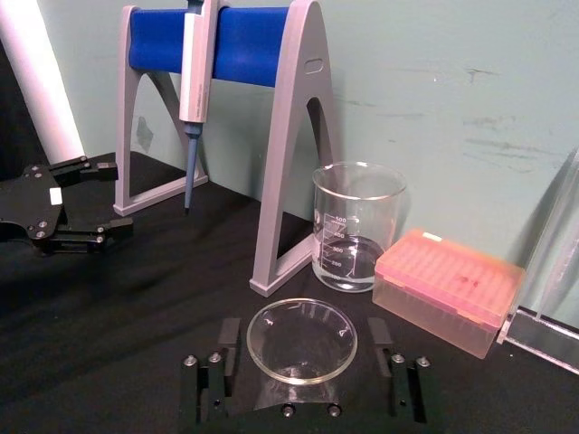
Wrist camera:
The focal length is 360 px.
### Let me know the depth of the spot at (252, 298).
Around 0.376 m.

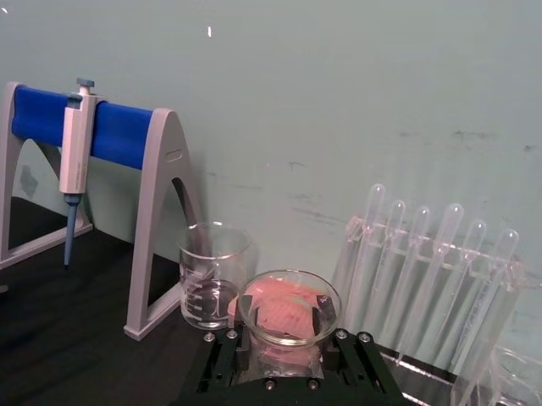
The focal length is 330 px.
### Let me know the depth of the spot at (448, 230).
Around 0.343 m.

